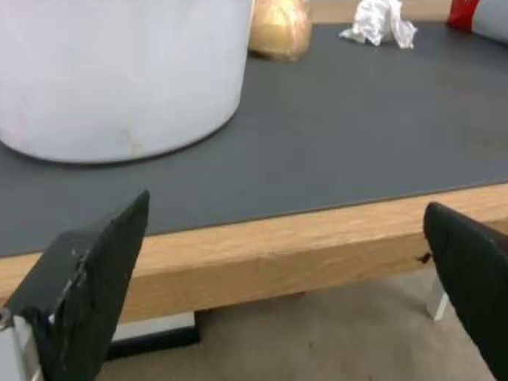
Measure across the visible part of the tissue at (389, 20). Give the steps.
Real size ≈ 7.6 cm
Edges: (355, 14), (413, 25)
Apparent size = √((413 - 355)² + (25 - 14)²) = 59 px
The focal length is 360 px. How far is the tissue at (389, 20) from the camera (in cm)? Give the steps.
Distance from the camera = focal length · real size / apparent size = 360 · 7.6 / 59 = 46.4 cm
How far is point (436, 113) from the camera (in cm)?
31.2
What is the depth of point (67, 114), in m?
0.20
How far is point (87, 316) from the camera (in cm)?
8.9
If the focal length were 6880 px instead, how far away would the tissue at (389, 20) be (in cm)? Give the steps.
Distance from the camera = focal length · real size / apparent size = 6880 · 7.6 / 59 = 886.2 cm
